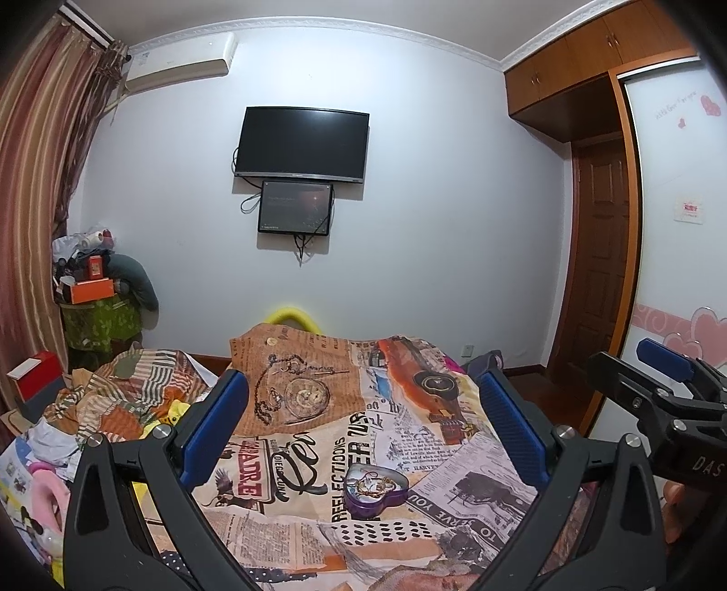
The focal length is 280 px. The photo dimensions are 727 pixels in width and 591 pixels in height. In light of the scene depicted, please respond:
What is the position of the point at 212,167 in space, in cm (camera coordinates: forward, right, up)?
(134.2, -89.0, 73.1)

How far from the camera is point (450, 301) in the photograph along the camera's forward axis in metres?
1.779

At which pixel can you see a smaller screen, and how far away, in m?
(294,208), 1.419 m

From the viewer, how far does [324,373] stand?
31.25 inches

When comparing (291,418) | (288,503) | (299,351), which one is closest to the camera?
(288,503)

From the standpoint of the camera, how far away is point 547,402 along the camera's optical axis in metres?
1.612

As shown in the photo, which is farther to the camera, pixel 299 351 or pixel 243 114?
pixel 243 114

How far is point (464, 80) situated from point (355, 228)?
1.389 m

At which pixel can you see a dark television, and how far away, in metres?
(301, 144), 1.352 metres

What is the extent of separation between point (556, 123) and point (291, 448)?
2.397 metres

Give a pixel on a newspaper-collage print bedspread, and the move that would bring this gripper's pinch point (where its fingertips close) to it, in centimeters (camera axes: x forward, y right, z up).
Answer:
(318, 514), offset (17.3, -6.5, -28.2)

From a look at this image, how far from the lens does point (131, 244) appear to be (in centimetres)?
130.3

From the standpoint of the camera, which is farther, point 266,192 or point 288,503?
point 266,192

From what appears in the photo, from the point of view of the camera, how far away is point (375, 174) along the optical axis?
1.530 m

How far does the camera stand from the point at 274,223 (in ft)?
4.638

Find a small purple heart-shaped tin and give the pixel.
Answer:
[375,491]

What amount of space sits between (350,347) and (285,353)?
296 millimetres

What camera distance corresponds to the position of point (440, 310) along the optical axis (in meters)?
1.778

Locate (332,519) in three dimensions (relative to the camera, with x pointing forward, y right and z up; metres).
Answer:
(0.294, -0.045, -0.317)

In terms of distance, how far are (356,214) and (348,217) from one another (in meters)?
0.052

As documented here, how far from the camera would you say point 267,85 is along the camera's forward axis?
4.232ft
